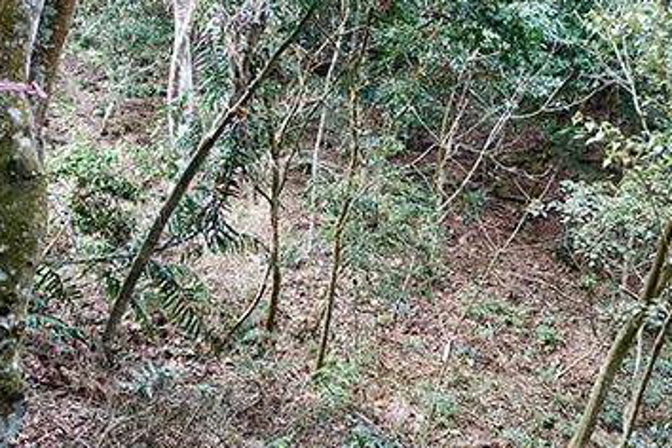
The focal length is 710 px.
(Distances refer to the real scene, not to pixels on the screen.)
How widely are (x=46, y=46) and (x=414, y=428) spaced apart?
6235 mm

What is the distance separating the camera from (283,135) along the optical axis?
334 inches

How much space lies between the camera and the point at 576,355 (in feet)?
42.3

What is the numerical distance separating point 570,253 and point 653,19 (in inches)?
328

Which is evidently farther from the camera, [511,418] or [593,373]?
[593,373]

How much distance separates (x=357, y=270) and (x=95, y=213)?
15.8ft

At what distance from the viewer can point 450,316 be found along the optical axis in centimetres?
1263

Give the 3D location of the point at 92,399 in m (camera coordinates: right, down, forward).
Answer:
(-1.84, 1.35, 5.56)

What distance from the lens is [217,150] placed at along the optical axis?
7247 mm

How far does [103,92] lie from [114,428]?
1427 centimetres

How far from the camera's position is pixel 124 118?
1703 cm

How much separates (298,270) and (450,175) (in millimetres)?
6242

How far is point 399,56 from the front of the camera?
11.8 m

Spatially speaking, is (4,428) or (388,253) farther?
(388,253)

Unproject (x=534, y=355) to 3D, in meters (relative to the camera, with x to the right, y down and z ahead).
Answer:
(3.67, 2.44, 12.60)

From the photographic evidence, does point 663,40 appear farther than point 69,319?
Yes

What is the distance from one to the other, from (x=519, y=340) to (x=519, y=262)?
2946mm

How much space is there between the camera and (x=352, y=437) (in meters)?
6.17

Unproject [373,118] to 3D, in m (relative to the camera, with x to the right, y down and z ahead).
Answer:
(0.90, -2.39, 16.32)

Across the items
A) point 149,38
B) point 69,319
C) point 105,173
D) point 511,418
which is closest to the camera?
point 69,319

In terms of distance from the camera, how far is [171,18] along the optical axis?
17.9m

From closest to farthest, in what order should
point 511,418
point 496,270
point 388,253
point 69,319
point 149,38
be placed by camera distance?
point 69,319 < point 511,418 < point 388,253 < point 496,270 < point 149,38

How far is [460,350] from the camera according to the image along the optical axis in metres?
11.5
